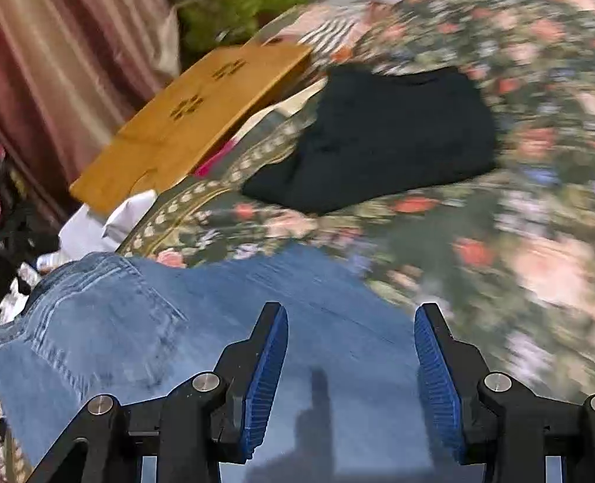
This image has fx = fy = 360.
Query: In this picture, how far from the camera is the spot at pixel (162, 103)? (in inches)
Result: 29in
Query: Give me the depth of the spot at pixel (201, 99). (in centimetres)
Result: 69cm
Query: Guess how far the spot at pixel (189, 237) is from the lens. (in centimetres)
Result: 37cm
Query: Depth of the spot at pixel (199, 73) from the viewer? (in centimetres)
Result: 78cm
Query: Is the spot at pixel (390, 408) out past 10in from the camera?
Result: no
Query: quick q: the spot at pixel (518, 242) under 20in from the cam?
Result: yes
